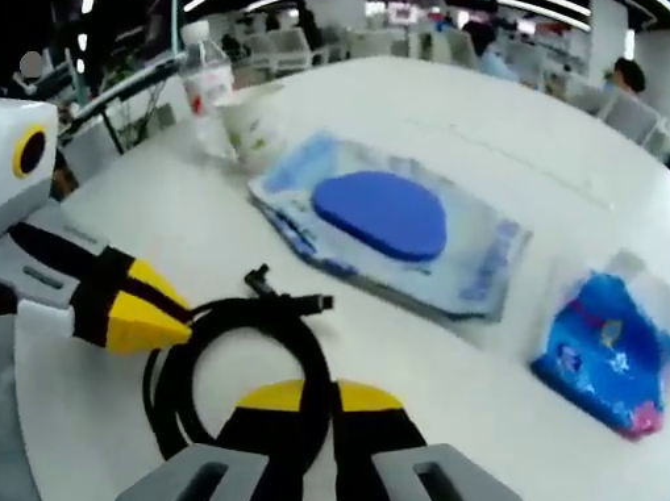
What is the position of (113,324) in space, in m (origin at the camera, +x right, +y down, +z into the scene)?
(-0.101, 0.034, 0.096)

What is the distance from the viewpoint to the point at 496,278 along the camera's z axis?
0.138m

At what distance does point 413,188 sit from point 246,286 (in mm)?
144

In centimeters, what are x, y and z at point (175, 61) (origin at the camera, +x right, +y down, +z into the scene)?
(-31.0, -38.8, 39.6)

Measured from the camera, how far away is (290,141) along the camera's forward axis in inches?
12.70

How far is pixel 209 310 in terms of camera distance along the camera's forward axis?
0.153 metres

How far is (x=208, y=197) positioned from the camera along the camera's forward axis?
0.254 m

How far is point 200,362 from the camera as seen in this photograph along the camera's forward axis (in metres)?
0.138

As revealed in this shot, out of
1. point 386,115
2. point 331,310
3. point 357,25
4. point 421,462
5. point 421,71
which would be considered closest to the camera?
point 421,462

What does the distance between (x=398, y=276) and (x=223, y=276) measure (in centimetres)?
11.6

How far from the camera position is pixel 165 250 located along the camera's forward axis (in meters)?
0.207

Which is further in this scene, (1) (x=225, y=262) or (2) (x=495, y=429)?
(1) (x=225, y=262)

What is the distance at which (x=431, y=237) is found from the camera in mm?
175

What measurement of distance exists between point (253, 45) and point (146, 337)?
3977 millimetres

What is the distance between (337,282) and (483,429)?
0.397ft

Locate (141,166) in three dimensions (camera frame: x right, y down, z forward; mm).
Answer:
(-308, -140, 356)

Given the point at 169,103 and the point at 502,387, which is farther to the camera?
the point at 169,103

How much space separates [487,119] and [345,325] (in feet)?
1.302

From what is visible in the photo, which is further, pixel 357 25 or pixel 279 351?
pixel 357 25

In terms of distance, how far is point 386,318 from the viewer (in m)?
0.151

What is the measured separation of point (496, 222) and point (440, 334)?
0.095 metres

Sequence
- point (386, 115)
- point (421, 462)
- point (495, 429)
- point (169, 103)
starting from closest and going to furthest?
point (421, 462) < point (495, 429) < point (386, 115) < point (169, 103)

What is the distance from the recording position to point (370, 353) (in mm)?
138
